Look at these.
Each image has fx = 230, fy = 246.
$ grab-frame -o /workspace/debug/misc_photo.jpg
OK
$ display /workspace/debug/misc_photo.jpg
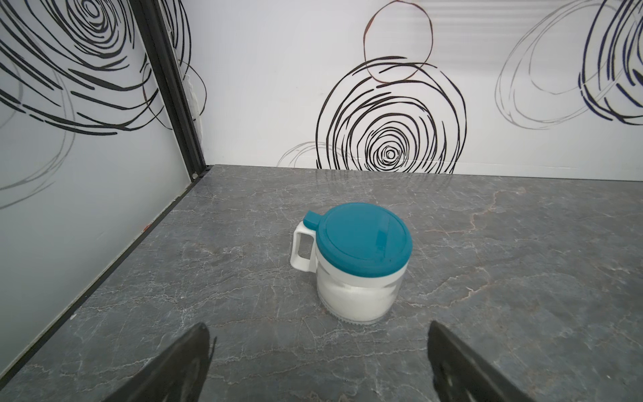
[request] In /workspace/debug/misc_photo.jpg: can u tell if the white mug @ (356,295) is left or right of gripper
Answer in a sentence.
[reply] The white mug @ (356,295) lies to the gripper's right.
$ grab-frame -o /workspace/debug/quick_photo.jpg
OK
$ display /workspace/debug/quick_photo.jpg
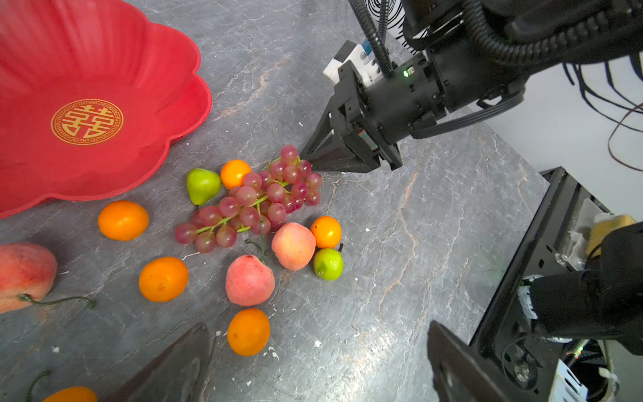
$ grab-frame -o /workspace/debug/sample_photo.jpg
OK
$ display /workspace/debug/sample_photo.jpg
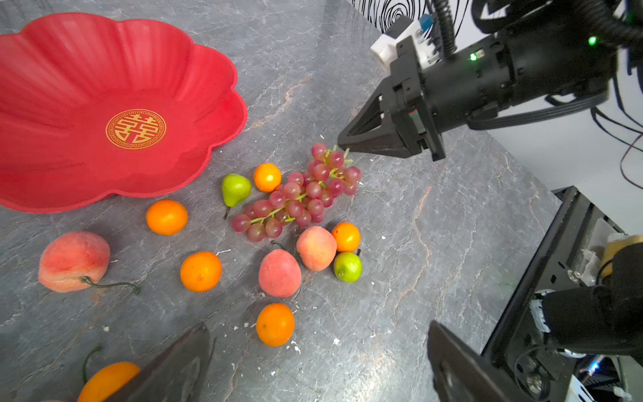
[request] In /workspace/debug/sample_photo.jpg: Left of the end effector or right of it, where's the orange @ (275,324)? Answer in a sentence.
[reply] To line up with the orange @ (275,324), the gripper must shift left.
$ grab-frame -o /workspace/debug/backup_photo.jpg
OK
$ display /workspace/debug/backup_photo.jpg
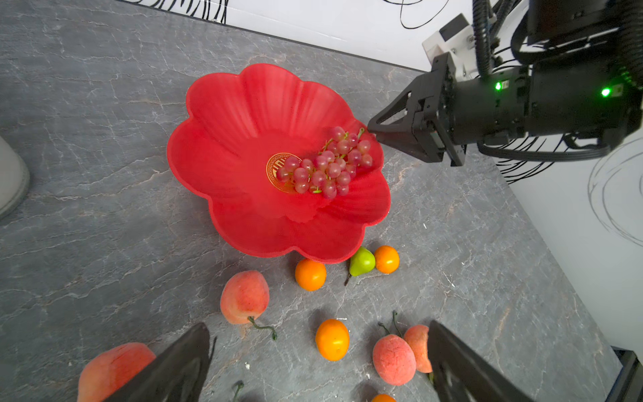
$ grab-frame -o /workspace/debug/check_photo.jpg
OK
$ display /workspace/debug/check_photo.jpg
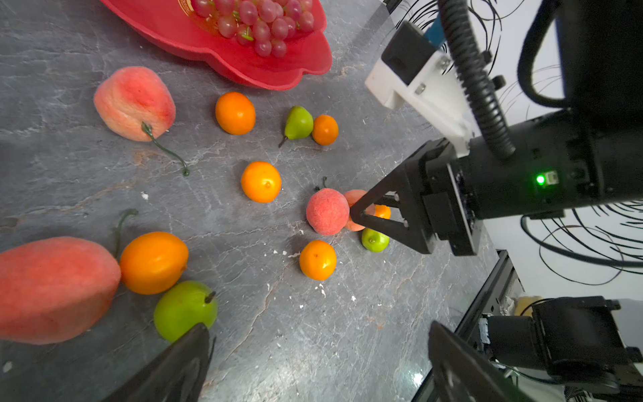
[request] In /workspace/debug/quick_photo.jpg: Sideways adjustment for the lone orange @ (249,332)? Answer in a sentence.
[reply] Centering the tool tip on the lone orange @ (249,332) calls for a sideways translation of 5.3 cm to the left.
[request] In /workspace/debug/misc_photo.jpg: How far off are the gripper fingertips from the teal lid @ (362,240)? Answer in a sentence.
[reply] The teal lid @ (362,240) lies roughly 10.6 cm from the fingertips.
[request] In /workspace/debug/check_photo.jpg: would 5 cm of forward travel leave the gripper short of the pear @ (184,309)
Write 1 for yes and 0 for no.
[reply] 0
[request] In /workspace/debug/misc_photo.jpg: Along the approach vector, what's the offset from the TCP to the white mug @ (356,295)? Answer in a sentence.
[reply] Moving straight along its axis, the tool tip reaches the level of the white mug @ (356,295) after 7.5 cm.
